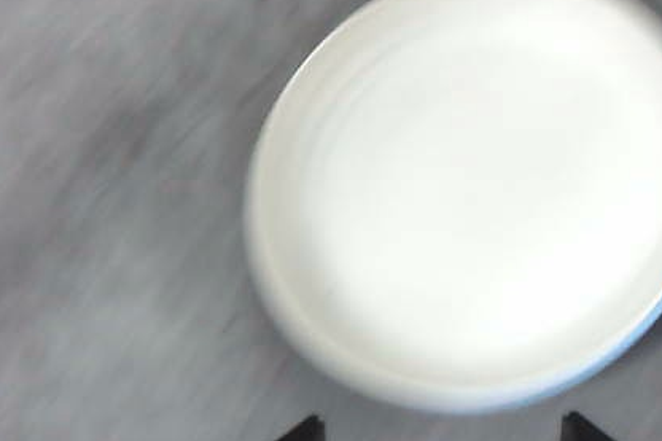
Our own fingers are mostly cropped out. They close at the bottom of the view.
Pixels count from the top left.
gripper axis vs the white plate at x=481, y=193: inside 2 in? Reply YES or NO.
YES.
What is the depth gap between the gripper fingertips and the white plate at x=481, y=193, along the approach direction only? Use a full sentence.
The forward distance from the fingertips along the gripper's axis to the white plate at x=481, y=193 is 21.1 cm.
